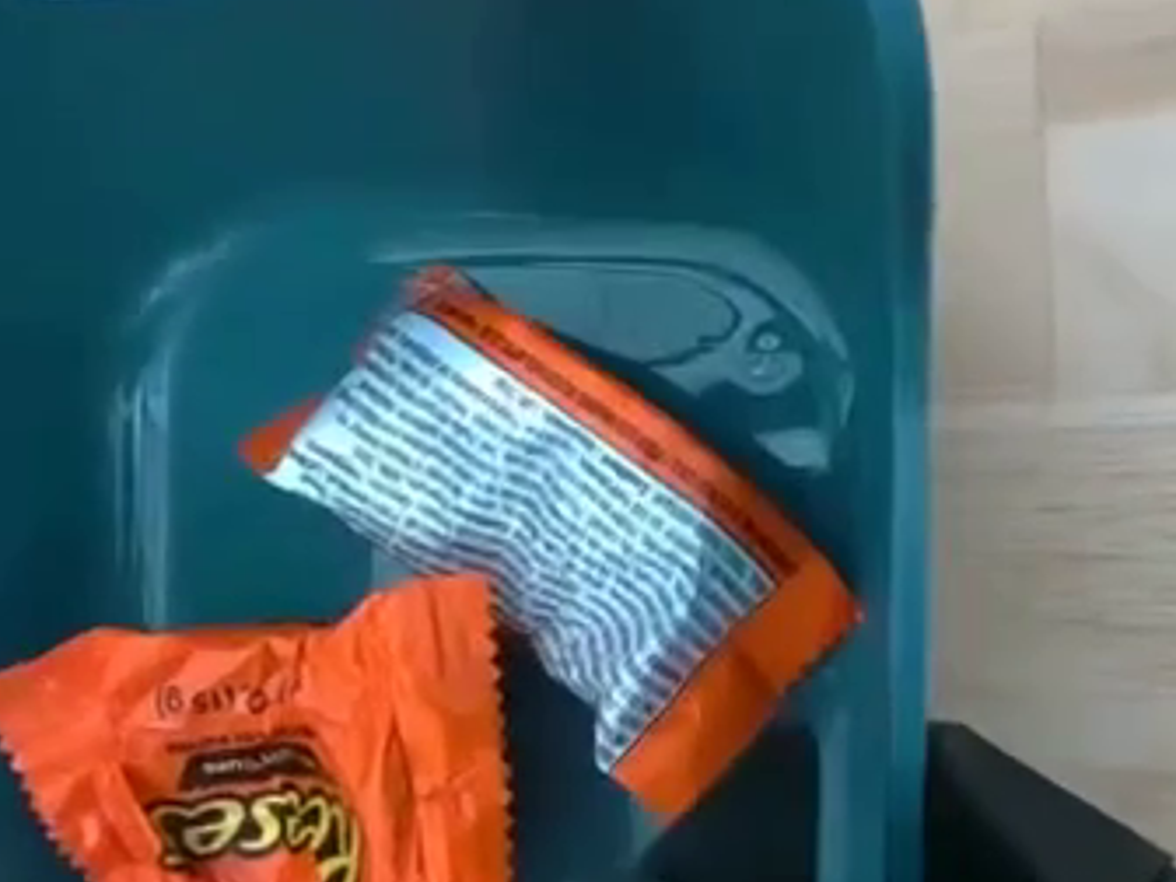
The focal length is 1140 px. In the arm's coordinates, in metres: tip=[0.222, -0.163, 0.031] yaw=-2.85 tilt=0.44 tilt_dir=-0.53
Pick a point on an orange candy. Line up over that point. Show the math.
Orange candy: pixel (260, 764)
Where the gripper would land: (932, 691)
Gap right in the image ~ -0.077 m
Gap up in the image ~ -0.009 m
Image right, in the arm's axes = (cos(yaw), sin(yaw)) = (cos(-2.85), sin(-2.85)) = (-0.958, -0.287)
Image up, in the arm's axes = (-sin(yaw), cos(yaw)) = (0.287, -0.958)
Move = gap right * image right + gap up * image up = -0.077 * (-0.958, -0.287) + (-0.009) * (0.287, -0.958) = (0.071, 0.031) m
New position = tip + move = (0.222, -0.163) + (0.071, 0.031) = (0.293, -0.132) m
Distance to move = sqrt(0.071**2 + 0.031**2) = 0.077 m
Already lined up (within 0.02 m)? 0.077 >= 0.02, so no
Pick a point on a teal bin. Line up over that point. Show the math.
Teal bin: pixel (43, 215)
Where the gripper would land: (932, 691)
Gap right in the image ~ -0.112 m
Gap up in the image ~ 0.061 m
Image right, in the arm's axes = (cos(yaw), sin(yaw)) = (cos(-2.85), sin(-2.85)) = (-0.958, -0.287)
Image up, in the arm's axes = (-sin(yaw), cos(yaw)) = (0.287, -0.958)
Move = gap right * image right + gap up * image up = -0.112 * (-0.958, -0.287) + 0.061 * (0.287, -0.958) = (0.125, -0.026) m
New position = tip + move = (0.222, -0.163) + (0.125, -0.026) = (0.347, -0.189) m
Distance to move = sqrt(0.125**2 + (-0.026)**2) = 0.128 m
Already lined up (within 0.02 m)? 0.128 >= 0.02, so no
